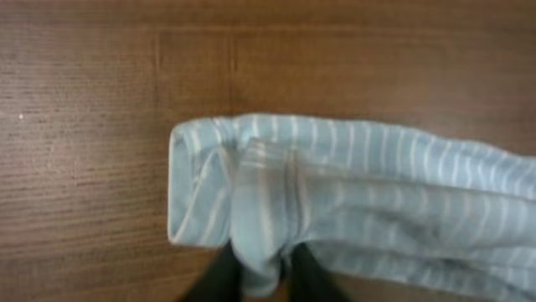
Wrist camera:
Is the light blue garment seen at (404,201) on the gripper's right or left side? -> right
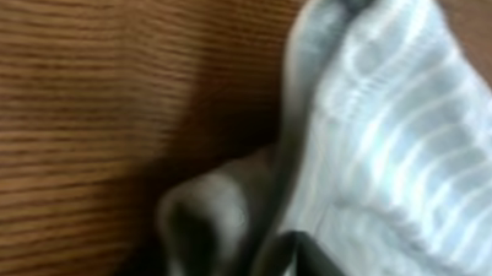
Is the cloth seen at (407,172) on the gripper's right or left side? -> right
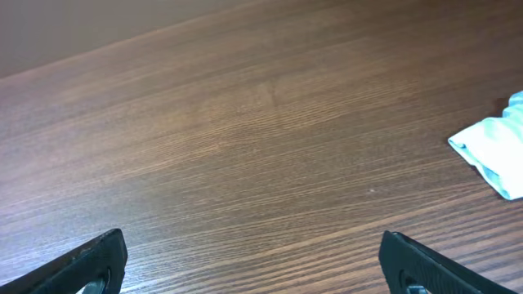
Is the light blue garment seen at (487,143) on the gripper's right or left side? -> right
